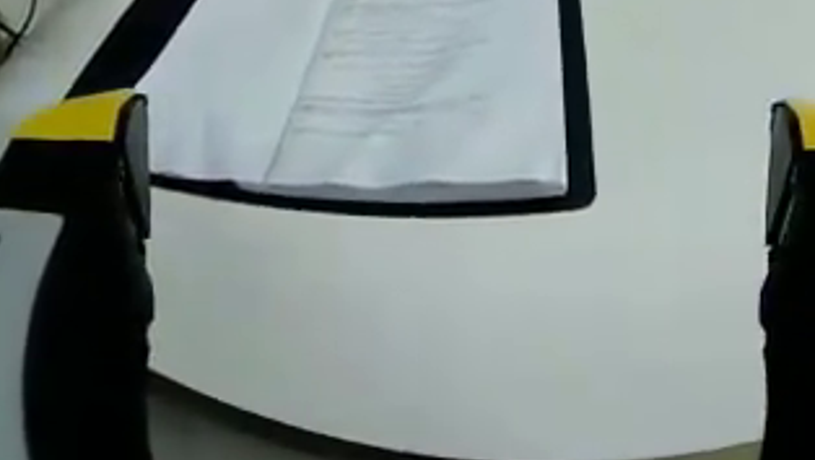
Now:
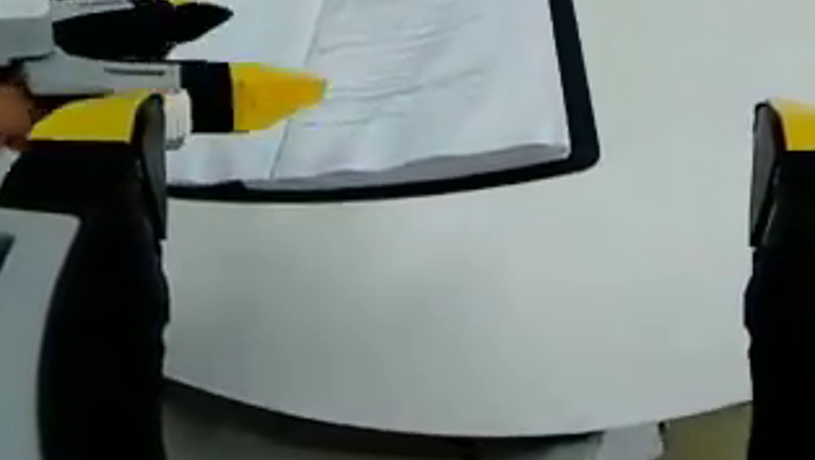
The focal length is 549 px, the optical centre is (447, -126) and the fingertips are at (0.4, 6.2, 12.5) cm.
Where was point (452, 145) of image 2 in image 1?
[449, 171]
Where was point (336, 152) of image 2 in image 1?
[332, 163]
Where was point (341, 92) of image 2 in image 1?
[342, 102]
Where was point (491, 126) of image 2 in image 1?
[490, 155]
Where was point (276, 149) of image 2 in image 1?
[272, 153]
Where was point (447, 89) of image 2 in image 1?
[449, 112]
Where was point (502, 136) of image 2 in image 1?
[499, 167]
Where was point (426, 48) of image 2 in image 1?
[432, 65]
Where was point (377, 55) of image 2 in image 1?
[381, 68]
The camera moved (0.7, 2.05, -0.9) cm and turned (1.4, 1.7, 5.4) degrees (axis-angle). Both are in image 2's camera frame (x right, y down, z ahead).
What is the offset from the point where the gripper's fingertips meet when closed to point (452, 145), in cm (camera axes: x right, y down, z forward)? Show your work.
In image 1: (449, 171)
Lens distortion: too large to triangulate
Depth ≈ 28.1 cm
Right of the camera ≈ 0.3 cm
Down from the camera ≈ 15.2 cm
Offset = (right, down, depth) - fingertips = (0.3, 15.2, 28.1) - (0.4, 6.2, 12.5) = (-0.1, 9.0, 15.6) cm
Between the fingers? no
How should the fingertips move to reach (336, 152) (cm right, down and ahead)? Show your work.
In image 1: (332, 163)
Lens distortion: too large to triangulate
Depth ≈ 30.2 cm
Right of the camera ≈ -6.9 cm
Down from the camera ≈ 17.1 cm
Offset = (right, down, depth) - fingertips = (-6.9, 17.1, 30.2) - (0.4, 6.2, 12.5) = (-7.3, 10.9, 17.7) cm
Between the fingers? no
